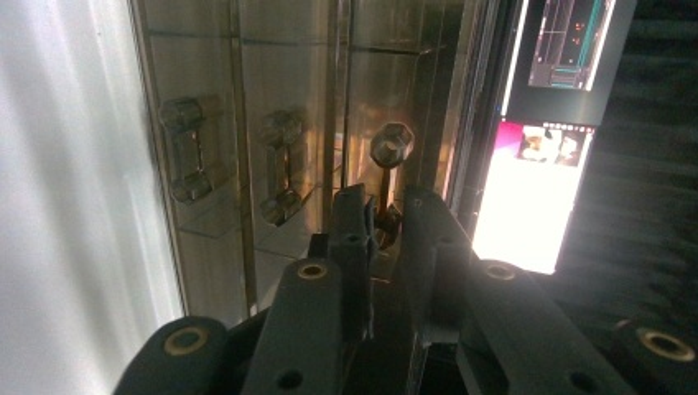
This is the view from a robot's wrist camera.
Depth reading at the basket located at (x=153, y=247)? I'd need a view that shows the basket, and this one doesn't.
